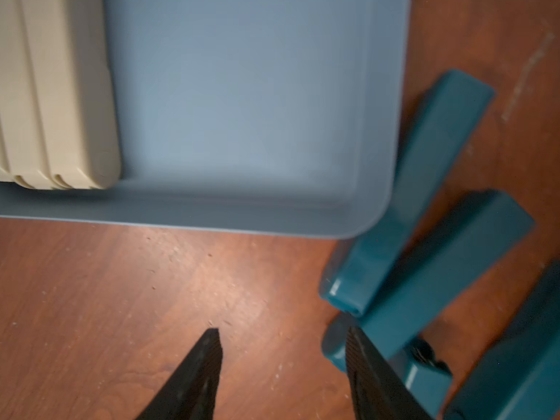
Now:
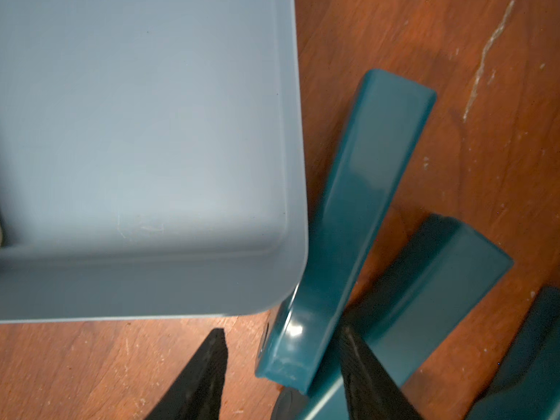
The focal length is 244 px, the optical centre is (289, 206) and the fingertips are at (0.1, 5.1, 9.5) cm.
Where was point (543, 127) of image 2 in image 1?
out of view
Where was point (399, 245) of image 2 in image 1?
[441, 214]
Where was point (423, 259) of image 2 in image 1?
[466, 219]
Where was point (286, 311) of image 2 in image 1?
[348, 254]
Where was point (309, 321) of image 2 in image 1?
[367, 264]
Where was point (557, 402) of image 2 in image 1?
[554, 341]
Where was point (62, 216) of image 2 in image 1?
[172, 160]
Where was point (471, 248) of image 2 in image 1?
[505, 209]
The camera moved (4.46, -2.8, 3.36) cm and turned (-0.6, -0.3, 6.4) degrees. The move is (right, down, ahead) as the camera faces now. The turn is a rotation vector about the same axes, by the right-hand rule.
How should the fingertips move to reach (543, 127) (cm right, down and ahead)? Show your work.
Same point in image 1: out of view, so can't triangulate
Depth by eye ≈ 12.0 cm
Right of the camera ≈ 12.5 cm
Down from the camera ≈ -3.6 cm
Offset = (right, down, depth) − fingertips = (12.5, -3.6, 12.0) − (0.1, 5.1, 9.5) = (12.4, -8.7, 2.5) cm
Would the fingertips close on that exact spot? no
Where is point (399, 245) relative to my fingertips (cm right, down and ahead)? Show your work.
Same point in image 1: (441, 214)
Lens distortion: small
With the camera's turn undone = (441, 214) rotated by (0.6, 0.3, -6.4) degrees = (443, 194)
Disparity in y = 194 − 245 = -51 px
Pixels from centre = 194 − 206 = -12 px
Depth = (focal length × move down − pixels from centre × move ahead) / disparity = (244 × (-2.8) − (-12) × 3.36) / (-51) = (-683.2 − (-40.32)) / (-51) = -642.88 / (-51) = 12.6 cm
Right of the camera = (x − centre x) × depth / focal length = (399 − 289) × 12.6 / 244 = 5.7 cm
Down from the camera = (y − centre y) × depth / focal length = (245 − 206) × 12.6 / 244 = 2.0 cm
Offset = (right, down, depth) − fingertips = (5.7, 2.0, 12.6) − (0.1, 5.1, 9.5) = (5.6, -3.1, 3.1) cm
Would the fingertips close on that exact spot? no
